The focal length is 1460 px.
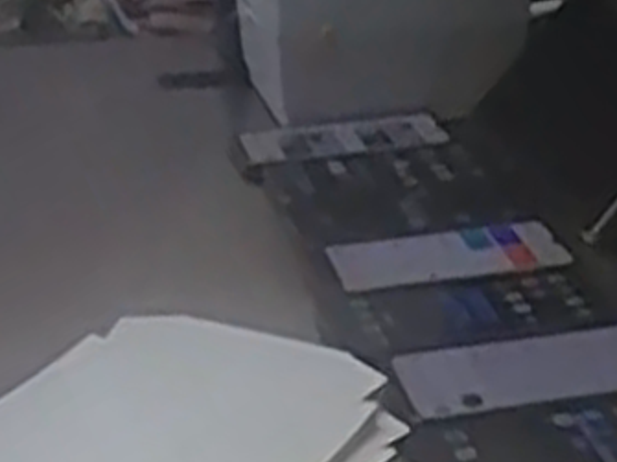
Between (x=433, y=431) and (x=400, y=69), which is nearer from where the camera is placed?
(x=433, y=431)

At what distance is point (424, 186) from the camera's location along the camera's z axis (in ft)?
3.60

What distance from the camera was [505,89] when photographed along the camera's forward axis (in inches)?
47.35

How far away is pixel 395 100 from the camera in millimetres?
1229

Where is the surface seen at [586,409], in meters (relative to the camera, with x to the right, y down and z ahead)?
(0.148, 0.095, 0.773)

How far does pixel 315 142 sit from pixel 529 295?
31.9cm

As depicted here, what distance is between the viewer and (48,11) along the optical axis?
5.430 feet

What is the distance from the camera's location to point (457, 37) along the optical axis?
47.85 inches

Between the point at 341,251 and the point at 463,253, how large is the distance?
0.08 m

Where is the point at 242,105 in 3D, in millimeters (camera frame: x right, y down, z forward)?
(-64, -121, 1414)

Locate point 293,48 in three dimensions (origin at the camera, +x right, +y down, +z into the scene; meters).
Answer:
(-0.012, -0.151, 1.208)

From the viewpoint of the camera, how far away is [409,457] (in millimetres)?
741

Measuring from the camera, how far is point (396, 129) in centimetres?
117.3

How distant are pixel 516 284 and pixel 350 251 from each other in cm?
11.8

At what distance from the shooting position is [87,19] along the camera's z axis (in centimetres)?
169.3

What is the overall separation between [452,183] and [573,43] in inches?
6.43

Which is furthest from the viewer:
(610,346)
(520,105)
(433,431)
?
(520,105)

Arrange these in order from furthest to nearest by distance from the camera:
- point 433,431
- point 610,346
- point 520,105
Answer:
point 520,105
point 610,346
point 433,431

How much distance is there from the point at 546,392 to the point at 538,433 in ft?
0.13

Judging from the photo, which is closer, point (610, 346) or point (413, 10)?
point (610, 346)

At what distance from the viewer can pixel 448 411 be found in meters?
0.77

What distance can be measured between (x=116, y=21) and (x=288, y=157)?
0.57m

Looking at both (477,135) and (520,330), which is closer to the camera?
(520,330)
